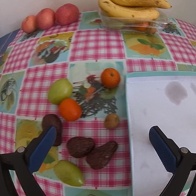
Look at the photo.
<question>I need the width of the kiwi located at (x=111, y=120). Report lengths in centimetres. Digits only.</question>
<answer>2.4</answer>
